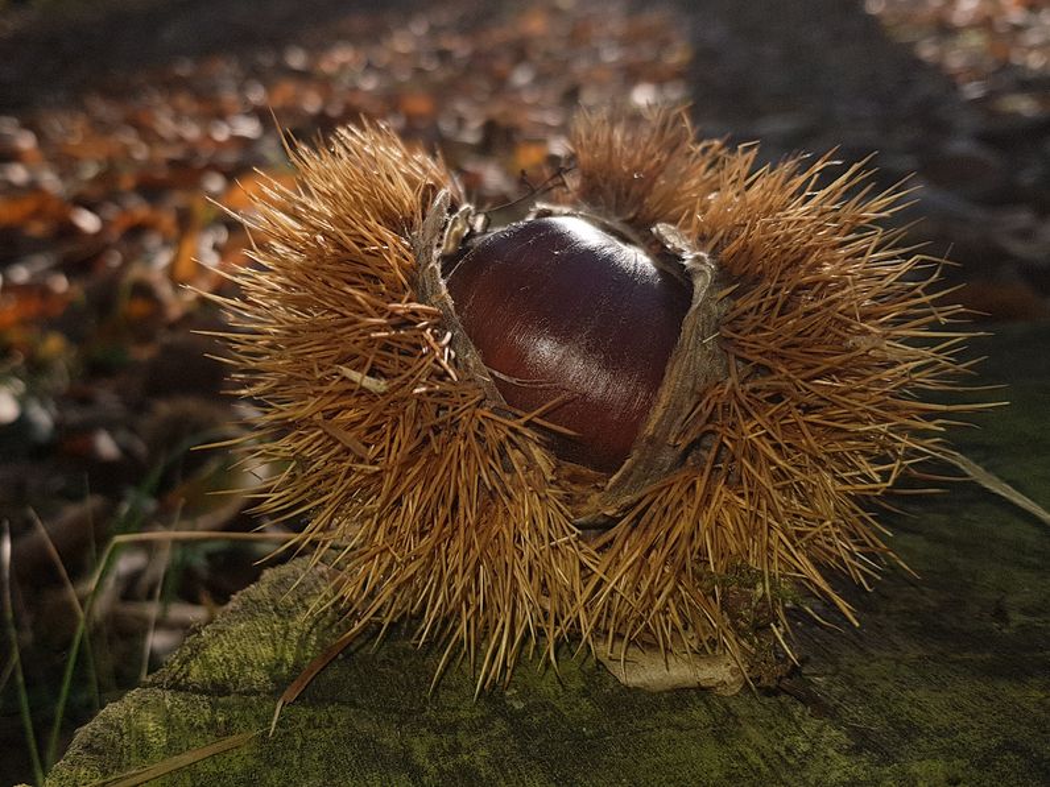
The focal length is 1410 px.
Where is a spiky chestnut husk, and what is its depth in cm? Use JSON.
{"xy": [492, 469], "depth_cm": 16.3}
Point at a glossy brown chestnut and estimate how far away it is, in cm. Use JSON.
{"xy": [570, 327], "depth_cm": 16.3}
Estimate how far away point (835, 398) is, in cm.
16.3
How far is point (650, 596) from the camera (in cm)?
16.4
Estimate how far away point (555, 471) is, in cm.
16.7
